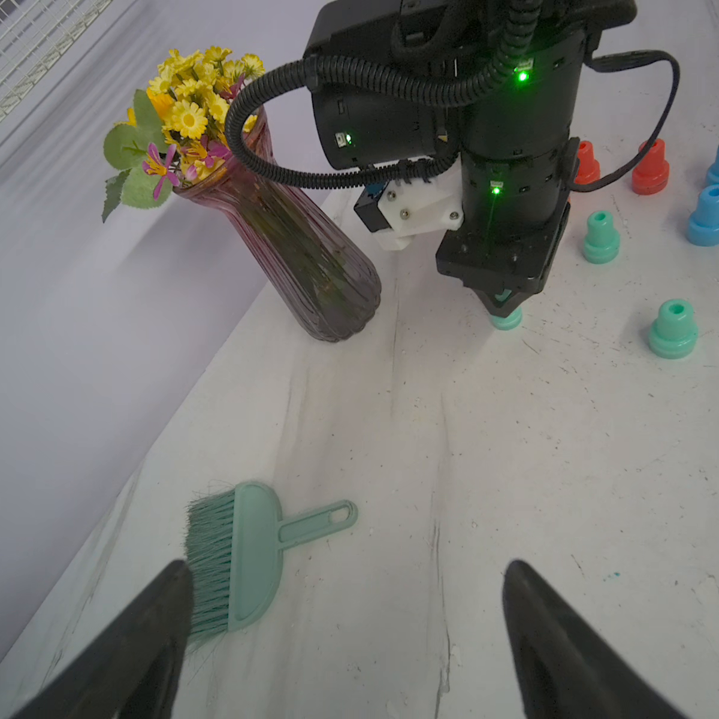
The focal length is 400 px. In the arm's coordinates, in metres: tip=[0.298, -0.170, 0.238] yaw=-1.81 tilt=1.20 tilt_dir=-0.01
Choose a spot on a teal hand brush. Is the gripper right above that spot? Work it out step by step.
Teal hand brush: at (239, 535)
Going straight down, the gripper lands at: (537, 651)
Error right in the picture ≈ -0.244 m
Error up in the picture ≈ 0.095 m
Picture right, in the arm's axes = (cos(yaw), sin(yaw)) = (cos(-1.81), sin(-1.81)) = (-0.237, -0.972)
Picture up, in the arm's axes = (-sin(yaw), cos(yaw)) = (0.972, -0.237)
Move = error right · picture right + error up · picture up = -0.244 · (-0.237, -0.972) + 0.095 · (0.972, -0.237) = (0.150, 0.215) m
Target = tip + move = (0.298, -0.170) + (0.150, 0.215) = (0.448, 0.045) m
Length of the move = √(0.150² + 0.215²) = 0.262 m
Lined up (within 0.02 m)? 0.262 ≥ 0.02, so no
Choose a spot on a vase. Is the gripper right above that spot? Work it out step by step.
Vase: at (323, 275)
Going straight down, the gripper lands at: (537, 651)
Error right in the picture ≈ -0.106 m
Error up in the picture ≈ 0.286 m
Picture right, in the arm's axes = (cos(yaw), sin(yaw)) = (cos(-1.81), sin(-1.81)) = (-0.237, -0.972)
Picture up, in the arm's axes = (-sin(yaw), cos(yaw)) = (0.972, -0.237)
Move = error right · picture right + error up · picture up = -0.106 · (-0.237, -0.972) + 0.286 · (0.972, -0.237) = (0.303, 0.035) m
Target = tip + move = (0.298, -0.170) + (0.303, 0.035) = (0.601, -0.135) m
Length of the move = √(0.303² + 0.035²) = 0.305 m
Lined up (within 0.02 m)? 0.305 ≥ 0.02, so no
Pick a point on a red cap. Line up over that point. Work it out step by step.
Red cap: at (650, 173)
Going straight down, the gripper lands at: (537, 651)
Error right in the picture ≈ 0.182 m
Error up in the picture ≈ 0.304 m
Picture right, in the arm's axes = (cos(yaw), sin(yaw)) = (cos(-1.81), sin(-1.81)) = (-0.237, -0.972)
Picture up, in the arm's axes = (-sin(yaw), cos(yaw)) = (0.972, -0.237)
Move = error right · picture right + error up · picture up = 0.182 · (-0.237, -0.972) + 0.304 · (0.972, -0.237) = (0.252, -0.249) m
Target = tip + move = (0.298, -0.170) + (0.252, -0.249) = (0.550, -0.419) m
Length of the move = √(0.252² + (-0.249)²) = 0.354 m
Lined up before moving (within 0.02 m)? 0.354 ≥ 0.02, so no
